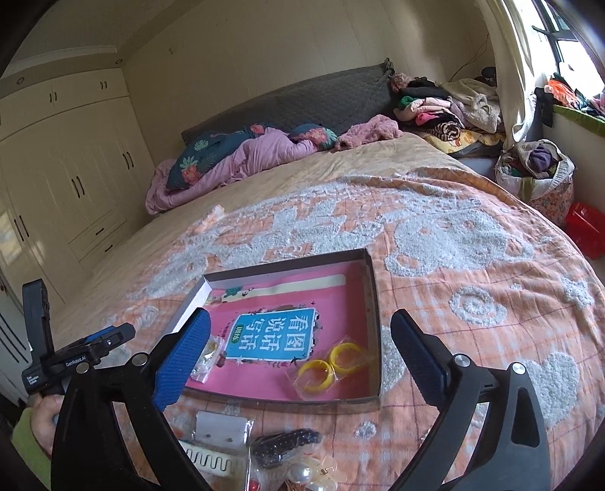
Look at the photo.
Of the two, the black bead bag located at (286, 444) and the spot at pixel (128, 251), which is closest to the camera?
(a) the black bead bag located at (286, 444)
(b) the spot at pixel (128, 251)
(a) the black bead bag located at (286, 444)
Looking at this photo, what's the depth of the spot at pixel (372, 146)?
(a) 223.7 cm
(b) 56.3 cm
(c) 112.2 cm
(c) 112.2 cm
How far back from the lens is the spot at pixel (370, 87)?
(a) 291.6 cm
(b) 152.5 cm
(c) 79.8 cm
(b) 152.5 cm
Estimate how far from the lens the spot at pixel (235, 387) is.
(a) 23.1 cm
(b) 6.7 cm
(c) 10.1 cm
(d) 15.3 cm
(a) 23.1 cm
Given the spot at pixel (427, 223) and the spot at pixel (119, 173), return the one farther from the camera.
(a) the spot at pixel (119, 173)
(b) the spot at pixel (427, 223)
(a) the spot at pixel (119, 173)
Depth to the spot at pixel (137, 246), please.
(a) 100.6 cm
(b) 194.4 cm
(a) 100.6 cm
